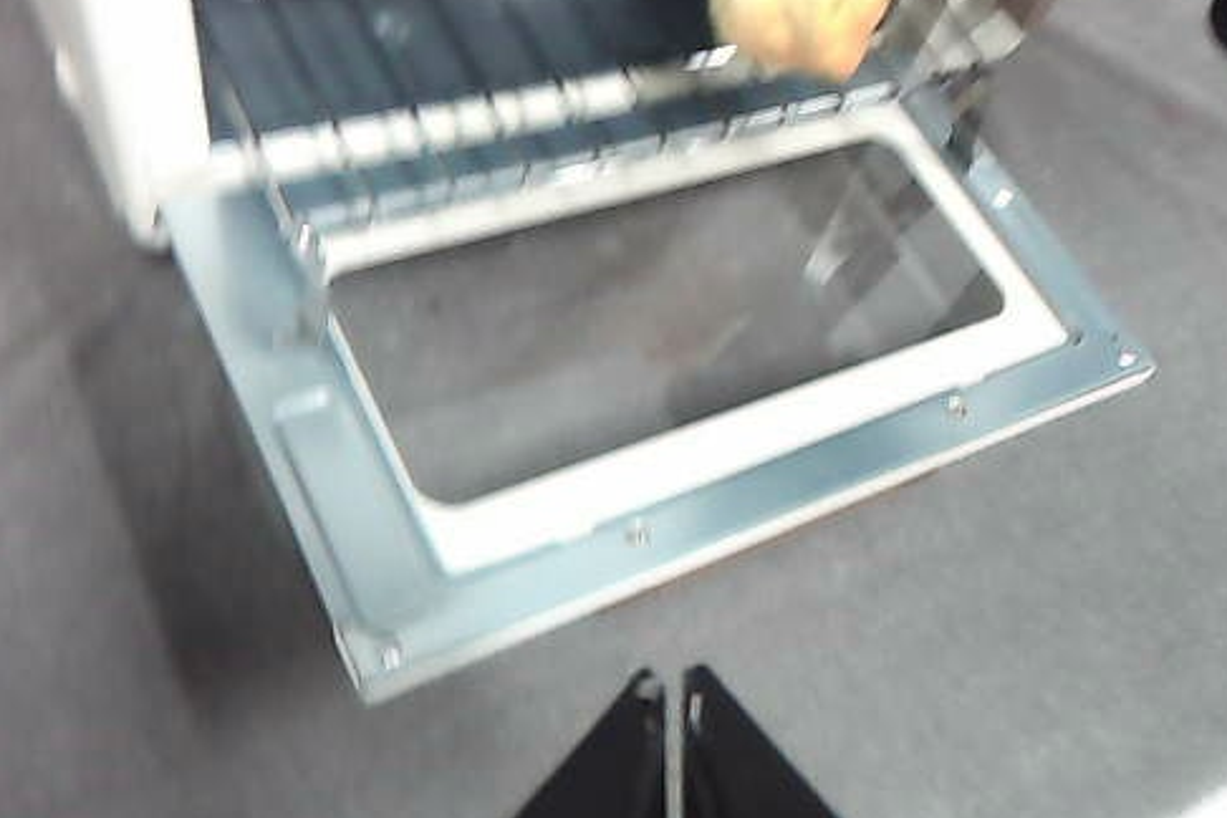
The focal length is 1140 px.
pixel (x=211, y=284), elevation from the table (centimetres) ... 5
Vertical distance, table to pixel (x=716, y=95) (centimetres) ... 4
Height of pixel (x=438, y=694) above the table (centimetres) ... 0
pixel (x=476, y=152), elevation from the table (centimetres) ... 4
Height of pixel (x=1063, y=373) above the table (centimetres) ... 5
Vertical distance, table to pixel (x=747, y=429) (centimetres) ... 5
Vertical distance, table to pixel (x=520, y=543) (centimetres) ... 5
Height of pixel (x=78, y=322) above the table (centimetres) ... 0
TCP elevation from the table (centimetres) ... 21
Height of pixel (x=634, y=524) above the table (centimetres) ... 5
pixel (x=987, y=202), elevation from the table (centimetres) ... 4
